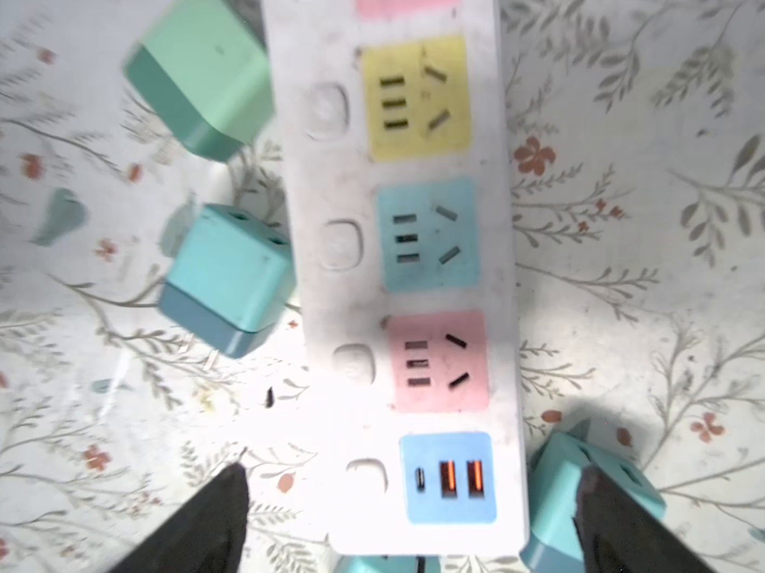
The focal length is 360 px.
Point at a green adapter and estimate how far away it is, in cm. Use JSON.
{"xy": [197, 68], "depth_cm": 12.8}
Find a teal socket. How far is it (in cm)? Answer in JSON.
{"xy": [426, 214], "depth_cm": 12.3}
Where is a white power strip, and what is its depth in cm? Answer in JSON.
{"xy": [383, 37], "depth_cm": 11.7}
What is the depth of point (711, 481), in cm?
15.3
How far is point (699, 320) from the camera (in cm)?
14.6
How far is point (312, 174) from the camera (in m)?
0.125
